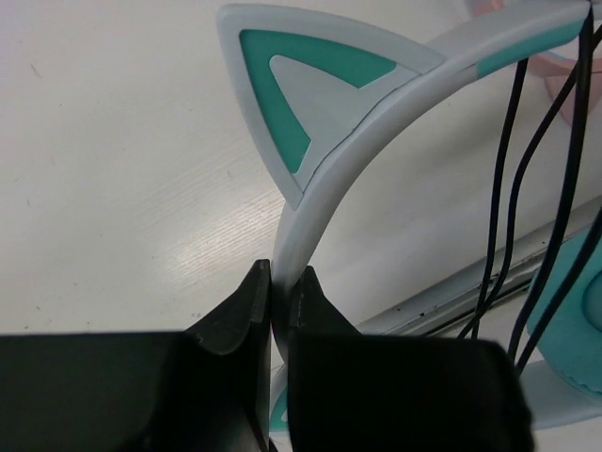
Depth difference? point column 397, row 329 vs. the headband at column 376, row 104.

25.5 centimetres

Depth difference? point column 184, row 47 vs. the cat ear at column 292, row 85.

26.0 centimetres

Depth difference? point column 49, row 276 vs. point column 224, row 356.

33.6 centimetres

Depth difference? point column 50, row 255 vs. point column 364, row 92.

28.9 centimetres

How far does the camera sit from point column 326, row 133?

9.6 centimetres

